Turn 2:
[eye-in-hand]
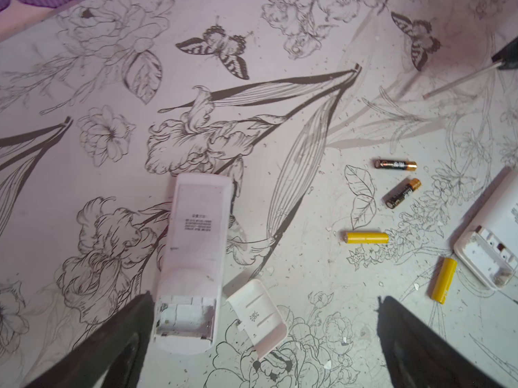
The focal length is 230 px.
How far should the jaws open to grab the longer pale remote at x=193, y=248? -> 2.2in
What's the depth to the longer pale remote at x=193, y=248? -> 8.3in
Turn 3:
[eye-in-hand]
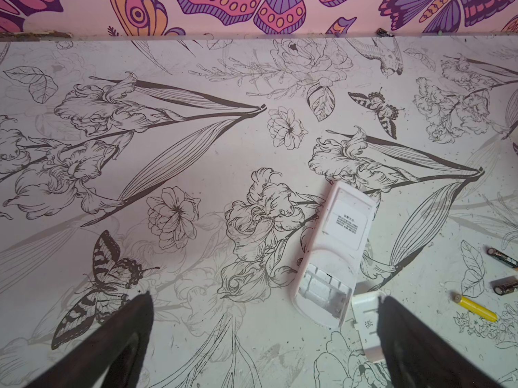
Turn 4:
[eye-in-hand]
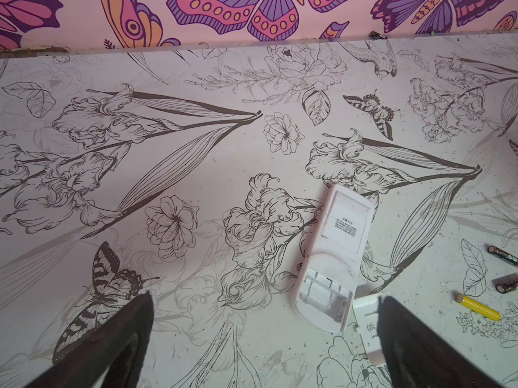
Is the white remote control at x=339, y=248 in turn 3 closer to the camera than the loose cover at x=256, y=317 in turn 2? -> no
